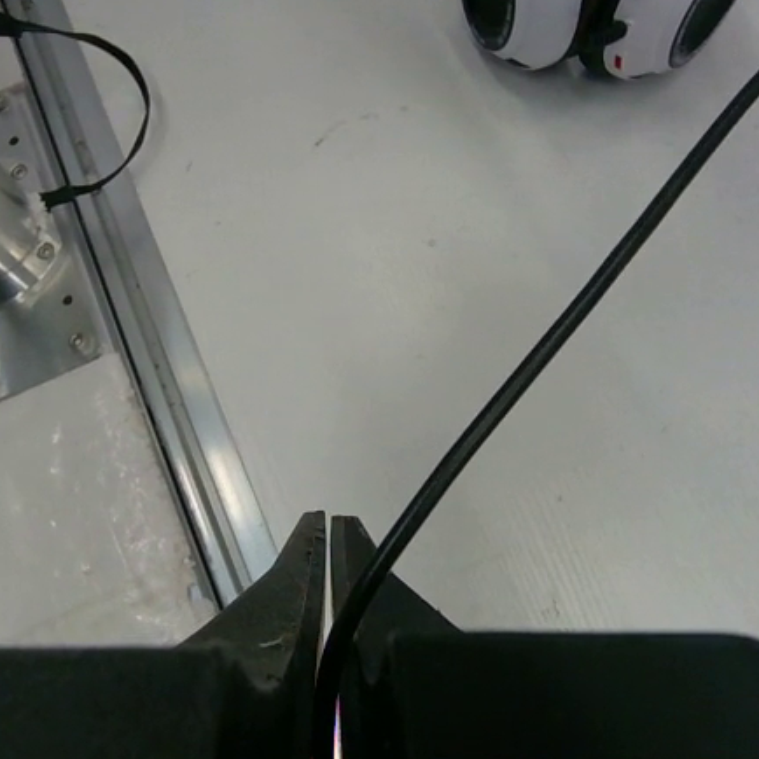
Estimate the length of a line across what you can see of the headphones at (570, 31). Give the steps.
Real size ~ 12.9 cm
Edges: (473, 31), (714, 31)
Apparent size = 714 - 473 = 241 px
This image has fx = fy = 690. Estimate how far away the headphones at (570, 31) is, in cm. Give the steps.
Depth = focal length * real size / apparent size = 690 * 12.9 / 241 = 36.9 cm
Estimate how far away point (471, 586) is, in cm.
34.3
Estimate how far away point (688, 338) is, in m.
0.364
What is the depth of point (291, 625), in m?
0.083
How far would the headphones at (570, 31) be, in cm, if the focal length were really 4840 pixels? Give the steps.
Depth = focal length * real size / apparent size = 4840 * 12.9 / 241 = 259.1 cm
